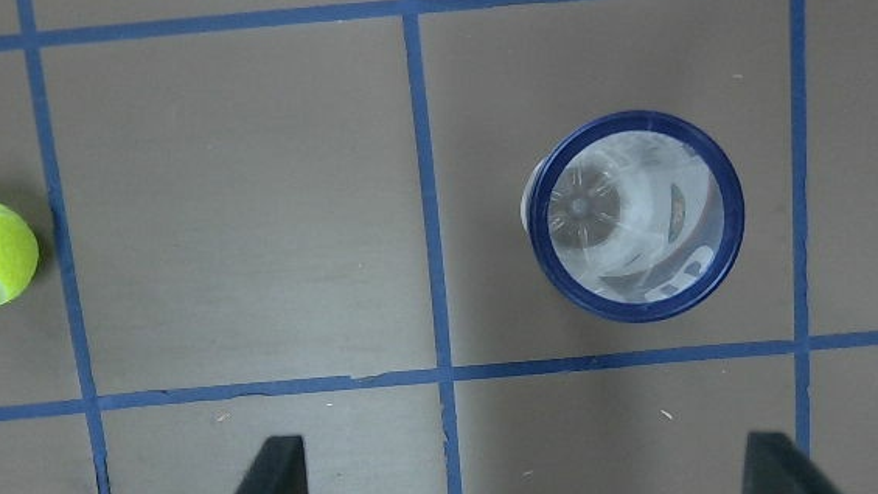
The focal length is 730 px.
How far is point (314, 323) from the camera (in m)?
0.479
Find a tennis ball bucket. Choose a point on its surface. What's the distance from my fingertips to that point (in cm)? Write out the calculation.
Where the fingertips would meet: at (523, 447), depth ≈ 15.9 cm
Tennis ball bucket: at (608, 199), depth ≈ 46.9 cm
Forward = object depth - fingertip depth = 46.9 - 15.9 = 31.0 cm
Right of the fingertips ≈ 7.7 cm
Down from the fingertips ≈ -8.4 cm
Total distance = sqrt(forward^2 + right^2 + down^2) = sqrt(31.0^2 + 7.7^2 + (-8.4)^2) = 33.0 cm
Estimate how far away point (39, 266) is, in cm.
47.1
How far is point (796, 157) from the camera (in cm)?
46.8
